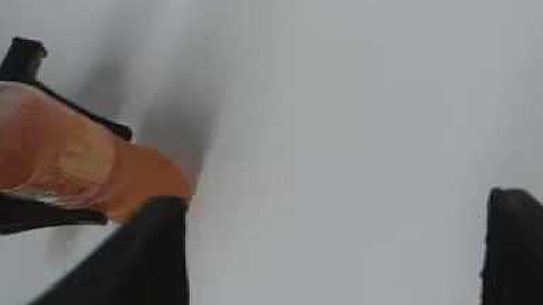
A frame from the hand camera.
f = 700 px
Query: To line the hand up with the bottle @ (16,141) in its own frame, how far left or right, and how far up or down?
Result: 0.165 m left / 0.100 m down
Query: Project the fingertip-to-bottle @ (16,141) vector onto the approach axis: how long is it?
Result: 0.233 m
